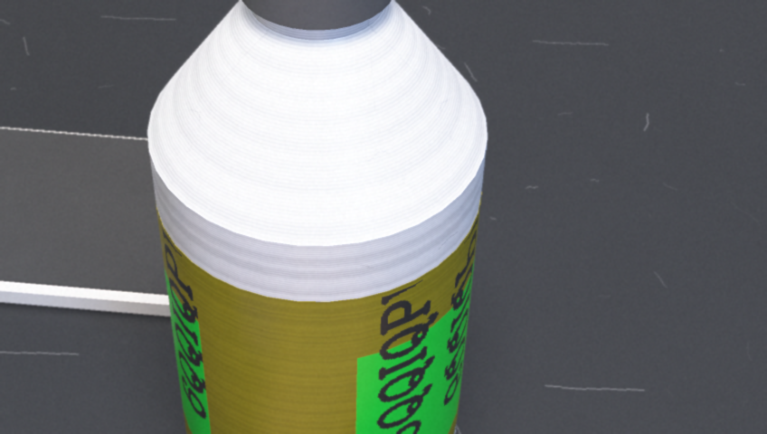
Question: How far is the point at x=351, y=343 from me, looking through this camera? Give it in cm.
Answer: About 26.7 centimetres from the camera.

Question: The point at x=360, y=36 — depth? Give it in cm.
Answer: Roughly 24.2 centimetres from the viewpoint.

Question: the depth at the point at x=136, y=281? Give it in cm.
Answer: Looks like 37.5 centimetres.

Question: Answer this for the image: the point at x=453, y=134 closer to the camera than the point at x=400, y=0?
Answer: yes

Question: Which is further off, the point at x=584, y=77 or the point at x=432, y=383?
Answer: The more distant is the point at x=584, y=77.

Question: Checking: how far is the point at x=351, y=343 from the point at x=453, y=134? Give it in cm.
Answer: Straight line: 4.8 centimetres.

